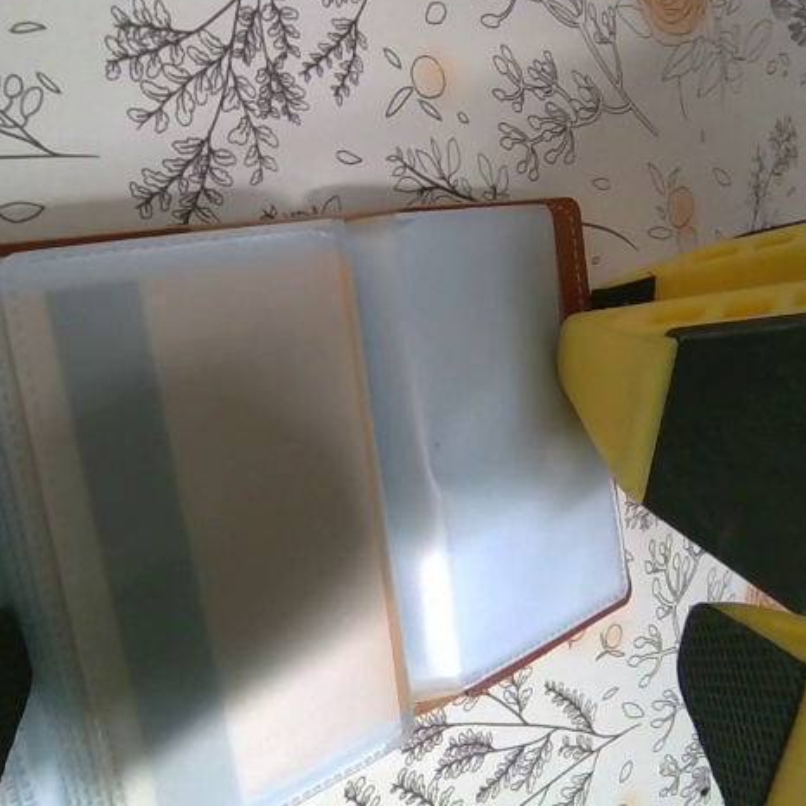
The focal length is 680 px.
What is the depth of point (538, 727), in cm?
16.8
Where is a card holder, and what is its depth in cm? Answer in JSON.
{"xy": [505, 374], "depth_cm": 14.2}
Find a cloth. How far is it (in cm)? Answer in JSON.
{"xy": [38, 80], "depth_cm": 10.1}
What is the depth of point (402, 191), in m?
0.138
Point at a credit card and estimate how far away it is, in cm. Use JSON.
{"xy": [246, 512], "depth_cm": 10.4}
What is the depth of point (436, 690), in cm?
13.7
